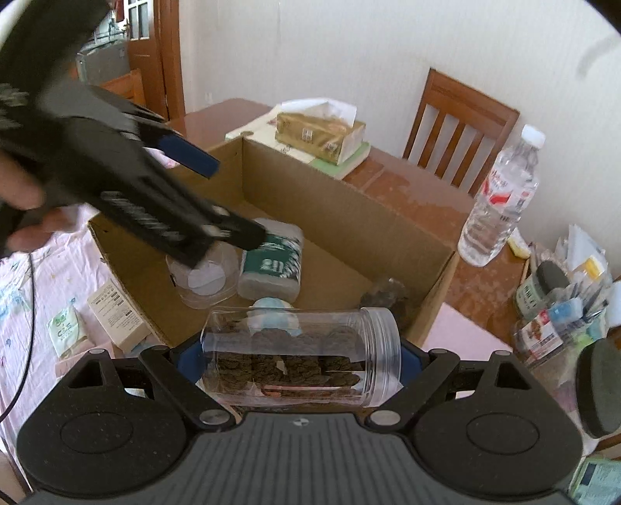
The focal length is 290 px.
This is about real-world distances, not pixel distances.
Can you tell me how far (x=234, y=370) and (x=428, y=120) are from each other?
47.23 inches

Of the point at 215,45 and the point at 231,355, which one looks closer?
the point at 231,355

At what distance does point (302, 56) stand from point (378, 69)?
41.0 centimetres

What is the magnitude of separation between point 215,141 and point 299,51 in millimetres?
1032

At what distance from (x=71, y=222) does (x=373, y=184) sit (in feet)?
1.489

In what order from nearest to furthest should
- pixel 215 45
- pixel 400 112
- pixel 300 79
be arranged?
pixel 400 112 → pixel 300 79 → pixel 215 45

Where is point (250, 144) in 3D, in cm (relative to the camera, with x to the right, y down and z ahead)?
(-6.1, -15.0, 33.0)

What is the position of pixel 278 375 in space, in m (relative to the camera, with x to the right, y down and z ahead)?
(-0.009, 0.043, 0.110)

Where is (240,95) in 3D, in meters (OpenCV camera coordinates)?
(-0.372, -1.070, 1.554)

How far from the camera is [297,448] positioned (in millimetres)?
48

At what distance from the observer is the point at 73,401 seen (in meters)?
0.049

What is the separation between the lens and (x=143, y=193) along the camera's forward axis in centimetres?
9.1

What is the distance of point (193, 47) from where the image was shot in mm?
1485

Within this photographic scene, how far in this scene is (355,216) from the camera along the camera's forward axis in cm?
29.6

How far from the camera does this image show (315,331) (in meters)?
0.118

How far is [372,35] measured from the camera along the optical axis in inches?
35.20

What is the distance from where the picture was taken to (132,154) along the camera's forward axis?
0.342 ft

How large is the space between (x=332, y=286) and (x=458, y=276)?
19.0cm

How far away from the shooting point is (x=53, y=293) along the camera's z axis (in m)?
0.279

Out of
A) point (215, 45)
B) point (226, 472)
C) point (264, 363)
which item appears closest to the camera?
point (226, 472)

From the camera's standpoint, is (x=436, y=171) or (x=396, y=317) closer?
(x=396, y=317)

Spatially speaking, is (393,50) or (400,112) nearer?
(393,50)

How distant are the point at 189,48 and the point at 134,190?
219.0 cm
